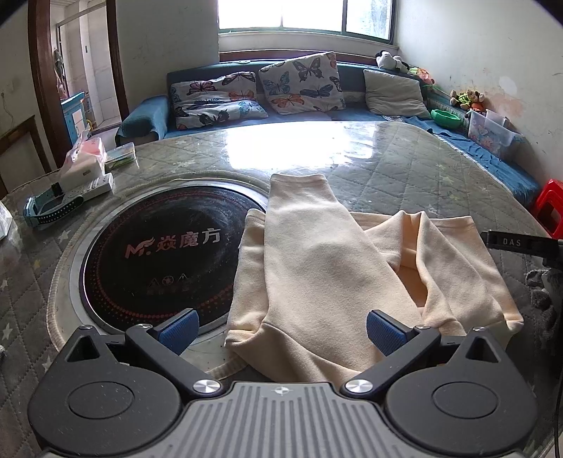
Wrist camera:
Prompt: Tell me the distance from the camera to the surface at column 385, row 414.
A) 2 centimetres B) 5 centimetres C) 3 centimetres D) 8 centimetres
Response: B

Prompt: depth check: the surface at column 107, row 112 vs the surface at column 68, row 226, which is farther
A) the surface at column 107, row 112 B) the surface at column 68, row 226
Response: A

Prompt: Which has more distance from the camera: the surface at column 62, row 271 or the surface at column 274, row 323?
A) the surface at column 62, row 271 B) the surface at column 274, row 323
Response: A

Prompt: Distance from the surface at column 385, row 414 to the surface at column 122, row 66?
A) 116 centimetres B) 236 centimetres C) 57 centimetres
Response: B

